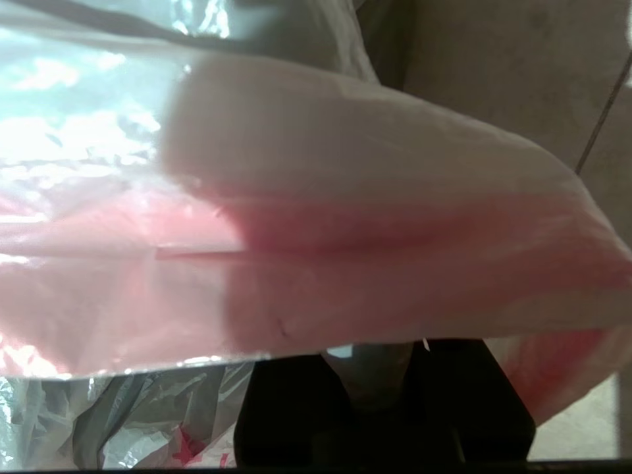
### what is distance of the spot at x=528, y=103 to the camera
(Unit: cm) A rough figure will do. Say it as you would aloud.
Twenty-eight centimetres

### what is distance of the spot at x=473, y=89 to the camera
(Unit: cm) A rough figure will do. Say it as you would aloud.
Thirty centimetres

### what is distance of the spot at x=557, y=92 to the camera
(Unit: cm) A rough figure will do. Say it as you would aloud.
Twenty-seven centimetres

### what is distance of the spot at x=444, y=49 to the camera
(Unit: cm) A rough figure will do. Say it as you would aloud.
Twenty-nine centimetres

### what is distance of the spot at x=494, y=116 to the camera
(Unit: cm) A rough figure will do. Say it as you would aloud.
Thirty centimetres

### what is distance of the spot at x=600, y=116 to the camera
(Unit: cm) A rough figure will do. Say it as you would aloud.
Twenty-seven centimetres

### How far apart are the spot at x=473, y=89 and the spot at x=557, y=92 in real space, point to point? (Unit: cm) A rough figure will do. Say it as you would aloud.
Five centimetres

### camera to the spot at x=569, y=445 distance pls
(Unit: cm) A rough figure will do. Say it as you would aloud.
Forty centimetres

